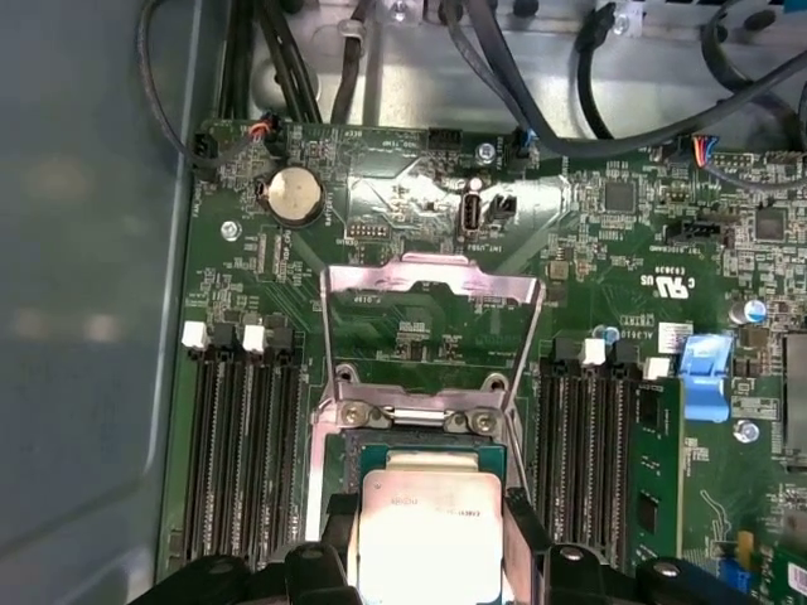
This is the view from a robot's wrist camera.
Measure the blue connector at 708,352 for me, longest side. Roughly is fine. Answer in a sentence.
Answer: At its longest, the blue connector at 708,352 measures roughly 3 cm.
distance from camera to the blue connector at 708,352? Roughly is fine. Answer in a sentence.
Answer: The z-distance from the camera to the blue connector at 708,352 is 18 cm.
